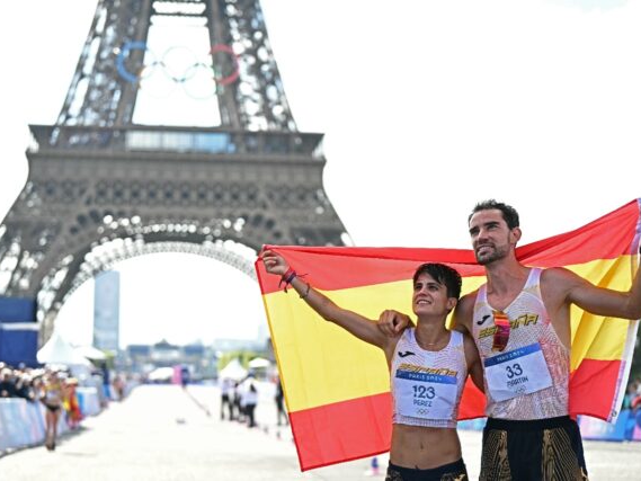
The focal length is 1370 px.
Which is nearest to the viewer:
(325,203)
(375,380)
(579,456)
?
(579,456)

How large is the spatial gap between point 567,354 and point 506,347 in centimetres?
28

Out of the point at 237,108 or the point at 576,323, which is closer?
the point at 576,323

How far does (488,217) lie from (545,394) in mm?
811

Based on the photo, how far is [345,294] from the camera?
728 centimetres

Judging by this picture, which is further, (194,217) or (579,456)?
(194,217)

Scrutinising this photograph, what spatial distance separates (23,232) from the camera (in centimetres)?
5636

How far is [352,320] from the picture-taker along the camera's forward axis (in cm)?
650

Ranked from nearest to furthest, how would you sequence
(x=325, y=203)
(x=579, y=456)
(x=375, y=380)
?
(x=579, y=456) → (x=375, y=380) → (x=325, y=203)

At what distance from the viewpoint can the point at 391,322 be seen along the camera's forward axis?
20.8ft

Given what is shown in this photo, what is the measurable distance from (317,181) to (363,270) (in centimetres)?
5209

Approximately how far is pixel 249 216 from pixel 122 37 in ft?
35.2

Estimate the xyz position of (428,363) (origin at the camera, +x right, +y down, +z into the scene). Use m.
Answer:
(0.48, 0.54, 6.03)

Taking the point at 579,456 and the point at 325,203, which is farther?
the point at 325,203

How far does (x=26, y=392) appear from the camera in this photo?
26.7 meters

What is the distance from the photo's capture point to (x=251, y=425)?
33.2 meters

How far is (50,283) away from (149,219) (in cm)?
540

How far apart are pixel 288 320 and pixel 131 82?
57071 millimetres

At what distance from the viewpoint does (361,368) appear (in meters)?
7.18

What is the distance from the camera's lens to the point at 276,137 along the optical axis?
59.6 metres

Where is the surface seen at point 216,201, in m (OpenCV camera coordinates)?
(-4.56, -1.73, 60.25)

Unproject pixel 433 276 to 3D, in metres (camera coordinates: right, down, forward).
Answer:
(0.51, 0.16, 6.17)

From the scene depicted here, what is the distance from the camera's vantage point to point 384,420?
7010 millimetres
